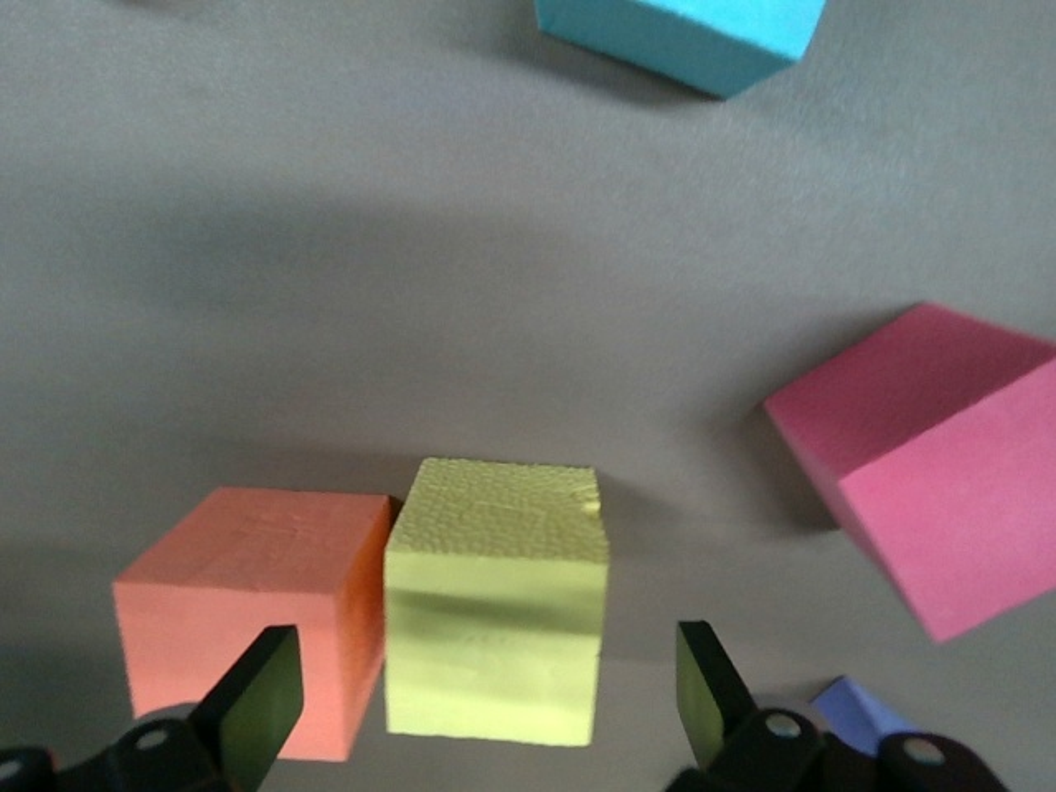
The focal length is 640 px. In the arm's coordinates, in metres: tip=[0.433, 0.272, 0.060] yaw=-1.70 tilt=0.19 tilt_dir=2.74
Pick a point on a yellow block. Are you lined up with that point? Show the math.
Yellow block: at (495, 619)
Spot straight below the gripper: (491, 623)
Offset right in the picture ≈ 0.002 m
Offset up in the picture ≈ 0.000 m
Picture right, in the arm's axes = (cos(yaw), sin(yaw)) = (cos(-1.70), sin(-1.70)) = (-0.129, -0.992)
Picture up, in the arm's axes = (-sin(yaw), cos(yaw)) = (0.992, -0.129)
Move = offset right · picture right + offset up · picture up = 0.002 · (-0.129, -0.992) + 0.000 · (0.992, -0.129) = (0.000, -0.002) m
Goal = tip + move = (0.433, 0.272) + (0.000, -0.002) = (0.433, 0.270) m
Length of the move = √(0.000² + (-0.002)²) = 0.002 m
Lined up (within 0.02 m)? 0.002 < 0.02, so yes
